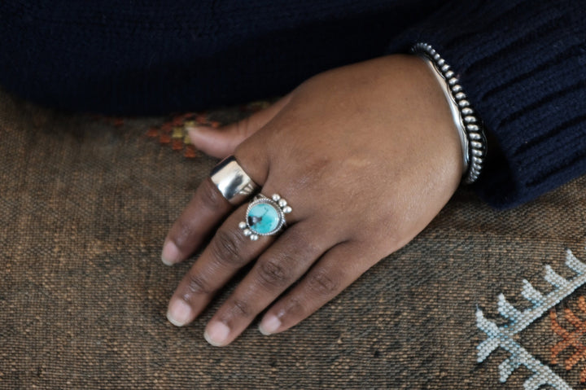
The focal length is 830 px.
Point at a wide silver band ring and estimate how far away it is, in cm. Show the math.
Location: (233, 181)
Edge pixels: (219, 163), (247, 198)
Size in the image = sqrt((247 - 219)^2 + (198 - 163)^2) = 45 px
Real size: about 2.1 cm
Depth = focal length * real size / size in the image = 830 * 2.1 / 45 = 38.7 cm
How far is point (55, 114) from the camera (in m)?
0.450
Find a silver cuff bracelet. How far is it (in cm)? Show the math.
Location: (458, 112)
Edge pixels: (427, 44), (479, 174)
Size in the image = sqrt((479 - 427)^2 + (174 - 44)^2) = 140 px
Real size: about 6.5 cm
Depth = focal length * real size / size in the image = 830 * 6.5 / 140 = 38.5 cm
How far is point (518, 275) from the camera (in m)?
0.381
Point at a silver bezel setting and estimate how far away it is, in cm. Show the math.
Location: (273, 203)
Edge pixels: (243, 232), (286, 200)
Size in the image = sqrt((286 - 243)^2 + (232 - 200)^2) = 54 px
Real size: about 2.4 cm
Depth = focal length * real size / size in the image = 830 * 2.4 / 54 = 36.9 cm
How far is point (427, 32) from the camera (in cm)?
38.8
